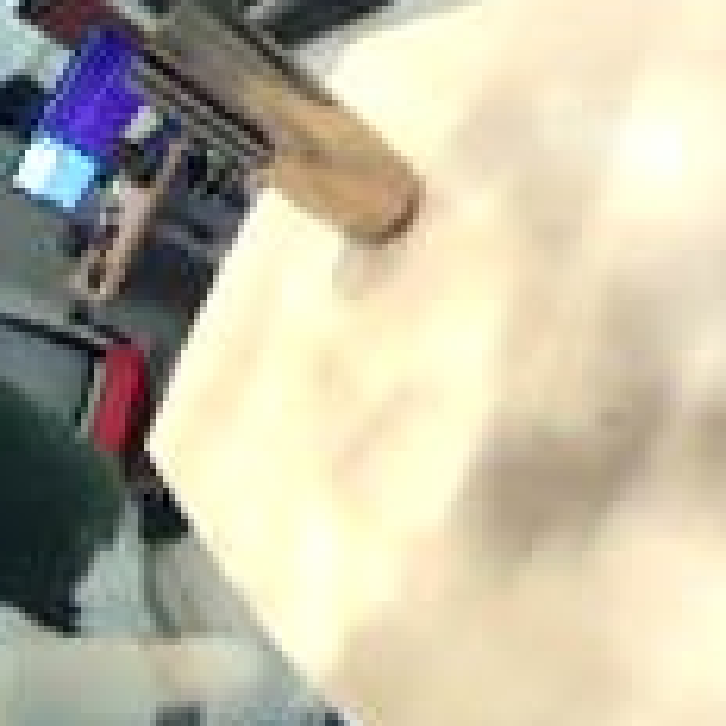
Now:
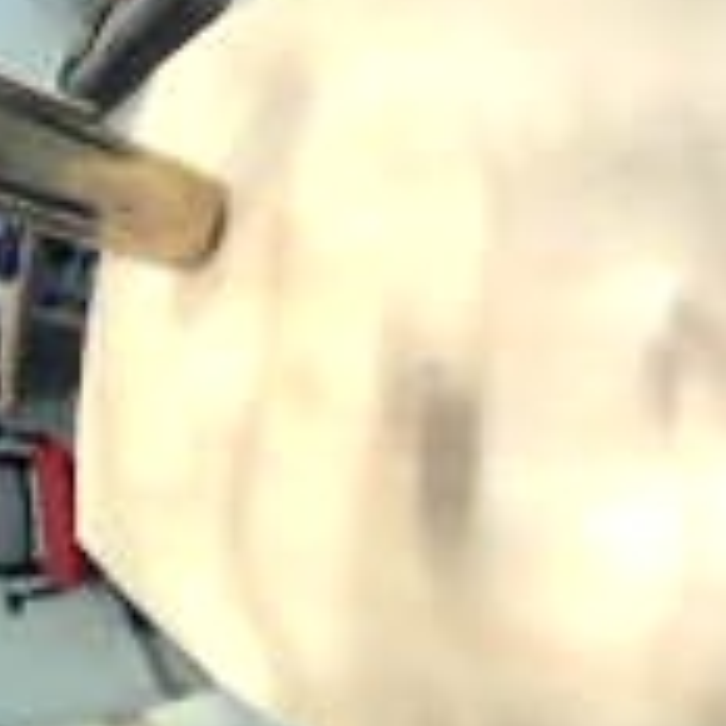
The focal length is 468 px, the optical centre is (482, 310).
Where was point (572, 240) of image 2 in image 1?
out of view
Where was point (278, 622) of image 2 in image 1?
[351, 589]
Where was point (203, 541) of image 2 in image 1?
[295, 492]
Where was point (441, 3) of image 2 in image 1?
[667, 77]
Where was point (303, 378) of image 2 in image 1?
[456, 379]
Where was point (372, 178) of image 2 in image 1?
[571, 220]
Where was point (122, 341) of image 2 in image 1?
[269, 286]
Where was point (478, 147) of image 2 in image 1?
[682, 225]
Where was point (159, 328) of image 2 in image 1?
[317, 288]
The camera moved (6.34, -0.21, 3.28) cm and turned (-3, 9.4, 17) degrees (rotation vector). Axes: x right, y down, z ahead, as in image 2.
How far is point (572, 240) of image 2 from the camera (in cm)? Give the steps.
In image 1: out of view, so can't triangulate
Depth: about 24.5 cm
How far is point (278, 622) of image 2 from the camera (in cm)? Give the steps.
In image 1: (351, 589)
Lens distortion: too large to triangulate
Depth: about 29.7 cm
